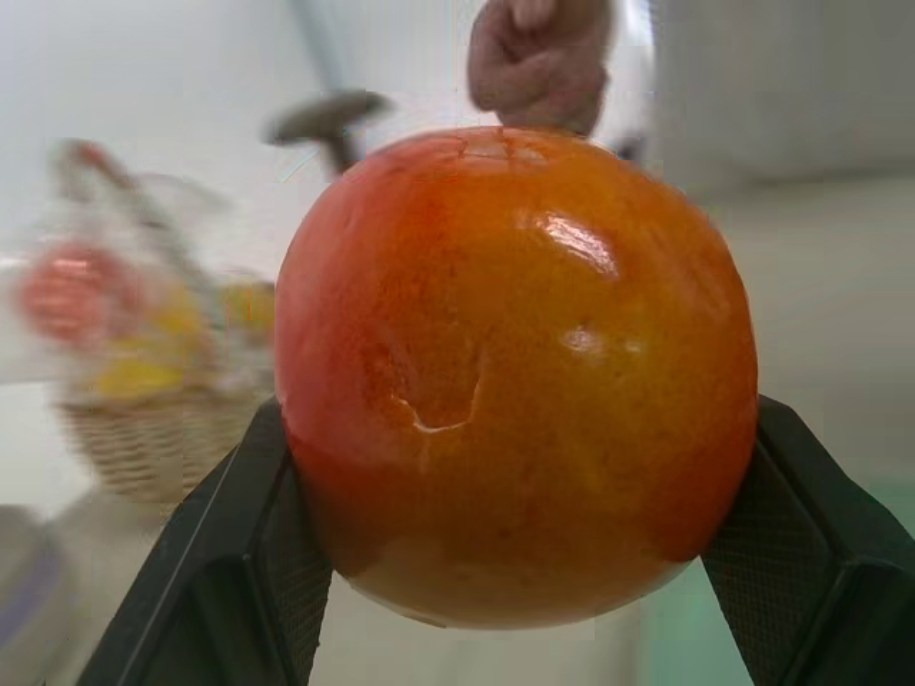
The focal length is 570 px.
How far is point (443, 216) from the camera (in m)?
0.063
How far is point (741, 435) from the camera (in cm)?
6.8
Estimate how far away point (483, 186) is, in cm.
6.6
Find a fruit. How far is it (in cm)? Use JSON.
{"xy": [516, 350], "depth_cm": 6.0}
